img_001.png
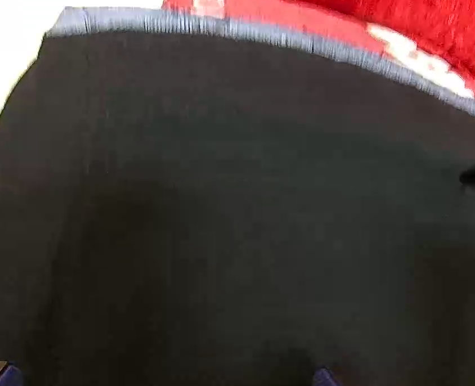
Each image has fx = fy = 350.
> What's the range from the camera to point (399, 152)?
20.8 centimetres
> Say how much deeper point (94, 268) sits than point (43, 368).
2.6 centimetres
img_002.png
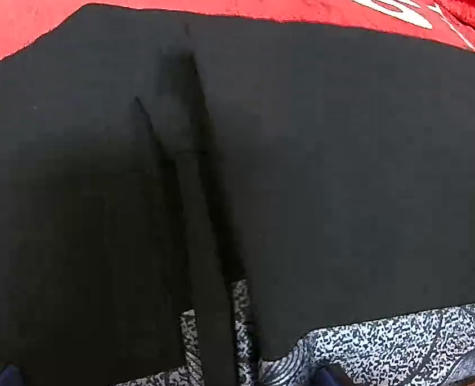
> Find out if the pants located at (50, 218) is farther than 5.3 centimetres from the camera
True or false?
true
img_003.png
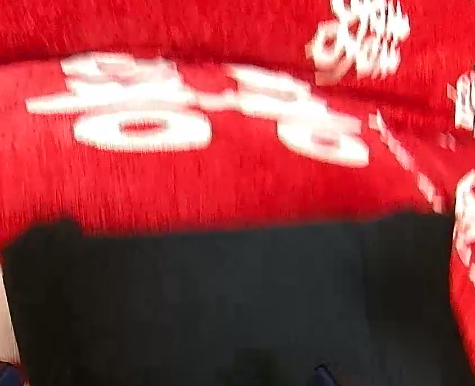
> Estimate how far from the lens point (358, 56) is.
45.9 centimetres
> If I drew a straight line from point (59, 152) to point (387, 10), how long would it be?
47.5 centimetres
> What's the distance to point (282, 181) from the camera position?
30.0 centimetres
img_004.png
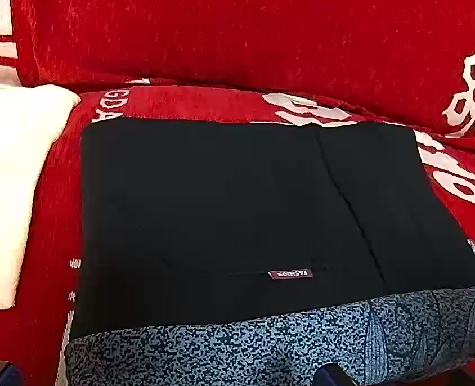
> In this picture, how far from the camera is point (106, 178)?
19.0 centimetres
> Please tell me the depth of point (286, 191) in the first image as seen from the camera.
16.8 centimetres
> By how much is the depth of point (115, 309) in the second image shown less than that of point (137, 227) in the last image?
6.8 centimetres
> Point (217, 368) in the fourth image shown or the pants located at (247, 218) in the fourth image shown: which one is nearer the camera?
point (217, 368) in the fourth image shown
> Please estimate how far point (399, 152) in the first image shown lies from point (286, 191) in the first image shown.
9.6 centimetres
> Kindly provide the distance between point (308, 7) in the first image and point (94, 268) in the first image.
38.5 centimetres
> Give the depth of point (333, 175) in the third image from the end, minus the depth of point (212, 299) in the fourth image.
-2.5 centimetres
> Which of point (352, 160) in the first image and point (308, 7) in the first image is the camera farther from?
point (308, 7) in the first image
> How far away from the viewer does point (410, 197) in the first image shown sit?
18.8 centimetres
